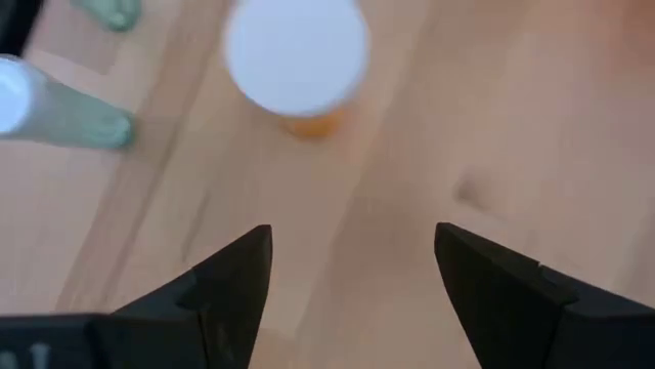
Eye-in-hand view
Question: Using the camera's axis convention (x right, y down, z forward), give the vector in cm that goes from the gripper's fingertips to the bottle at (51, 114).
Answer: (-10.7, -4.4, 0.6)

